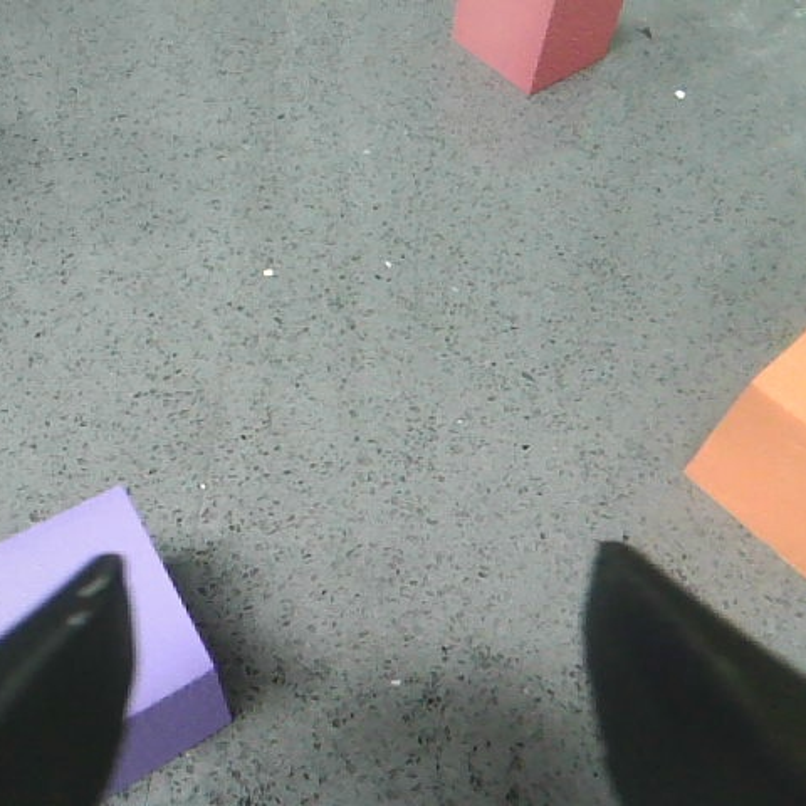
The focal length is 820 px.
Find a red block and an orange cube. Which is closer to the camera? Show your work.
Red block: at (538, 42), depth ≈ 41.6 cm
Orange cube: at (803, 460), depth ≈ 26.7 cm
Compare the depths: 26.7 < 41.6
Closer: orange cube
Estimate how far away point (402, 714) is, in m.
0.26
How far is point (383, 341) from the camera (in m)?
0.34
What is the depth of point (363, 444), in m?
0.32
